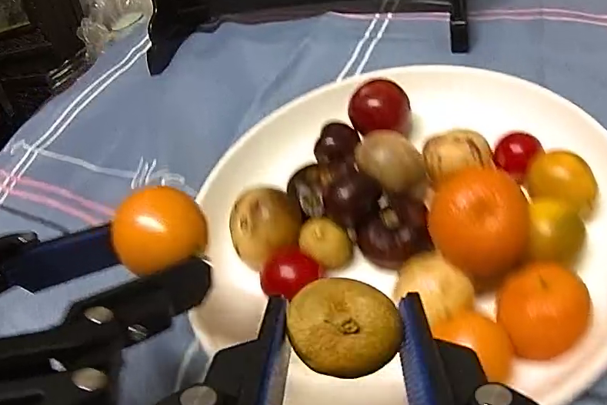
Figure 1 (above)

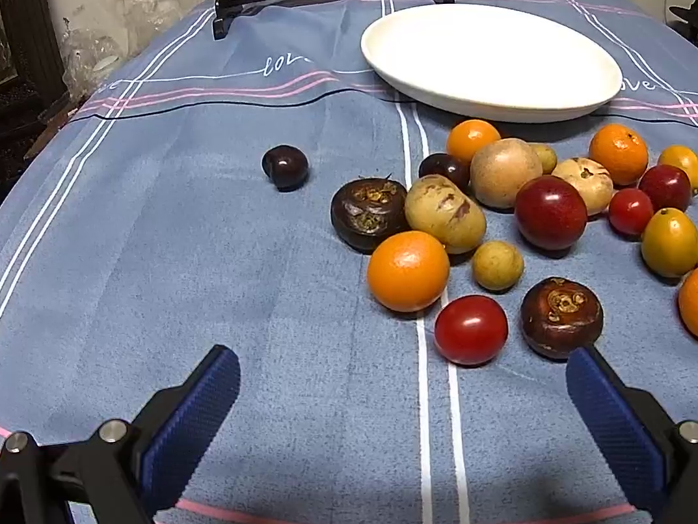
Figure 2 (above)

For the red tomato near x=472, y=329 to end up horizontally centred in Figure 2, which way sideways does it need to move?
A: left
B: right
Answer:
A: left
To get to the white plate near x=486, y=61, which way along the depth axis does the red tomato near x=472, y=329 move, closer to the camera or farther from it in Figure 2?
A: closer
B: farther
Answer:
B: farther
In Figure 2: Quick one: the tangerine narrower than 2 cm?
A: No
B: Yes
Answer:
A: No
